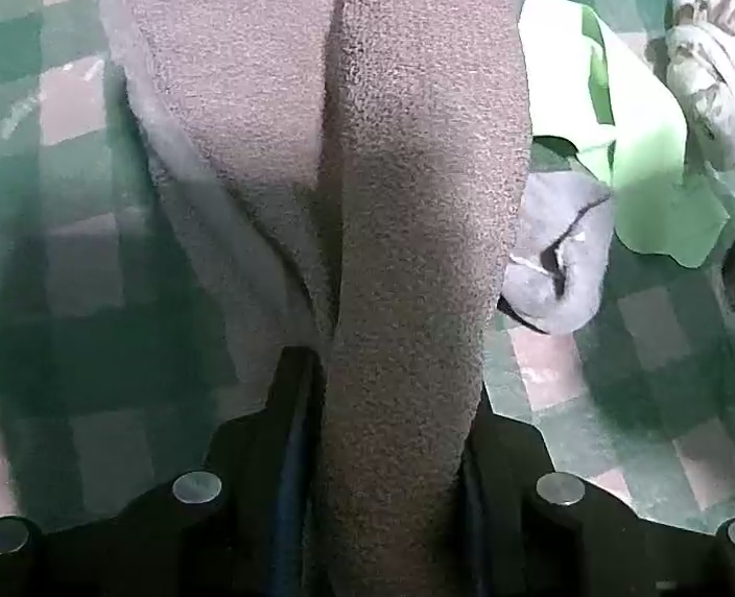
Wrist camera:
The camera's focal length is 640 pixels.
[request] Pixel (3, 474) vs pixel (423, 67), which is nearer the lens?
[reply] pixel (423, 67)
[request] Let me check the distance from pixel (693, 348) to pixel (3, 474). Give it in cm.
[reply] 29.1
[request] Need depth of pixel (373, 213) from the camera. Give it in cm.
[reply] 10.1
[request] between pixel (693, 348) and pixel (224, 17) which is further from camera
[reply] pixel (693, 348)
[request] What distance separates pixel (614, 184) from the camera in cm?
[reply] 28.2
